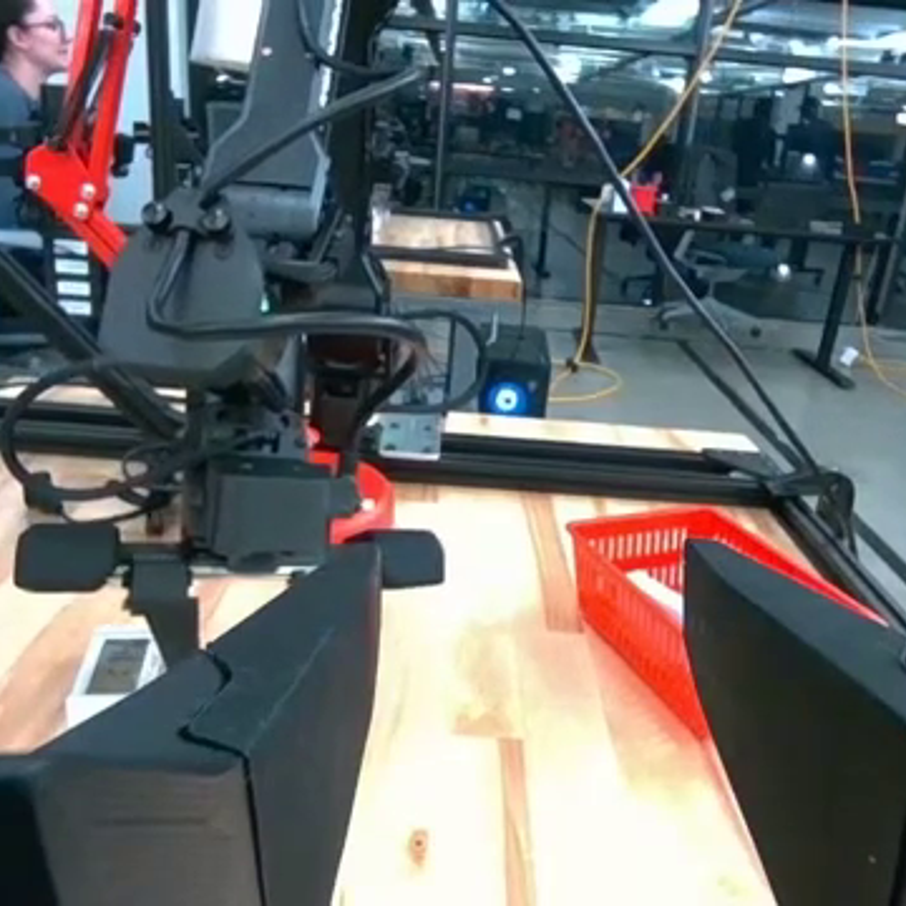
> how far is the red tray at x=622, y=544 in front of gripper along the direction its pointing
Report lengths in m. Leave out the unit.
0.363
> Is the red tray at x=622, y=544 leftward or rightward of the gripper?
right
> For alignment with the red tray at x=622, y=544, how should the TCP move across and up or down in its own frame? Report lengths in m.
0.084 right / 0.182 down
